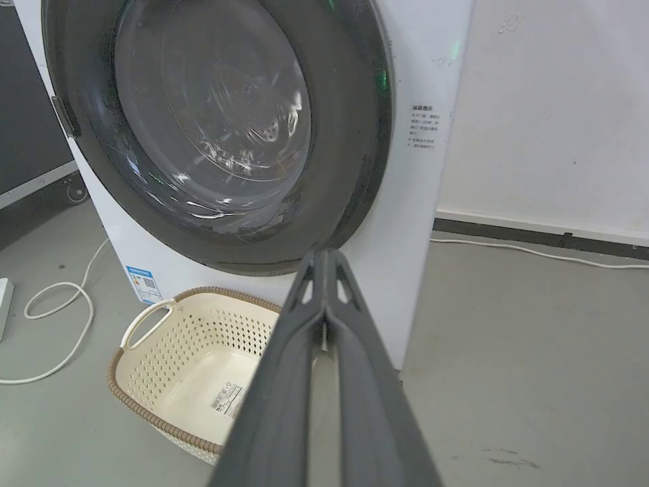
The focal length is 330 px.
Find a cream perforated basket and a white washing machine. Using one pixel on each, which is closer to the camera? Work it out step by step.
Cream perforated basket: at (181, 373), depth ≈ 63.7 cm
White washing machine: at (256, 110), depth ≈ 44.7 cm
Depths: 44.7 < 63.7
Closer to the camera: white washing machine
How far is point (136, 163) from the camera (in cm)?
51.3
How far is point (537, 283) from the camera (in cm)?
82.2
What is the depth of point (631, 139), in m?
0.736
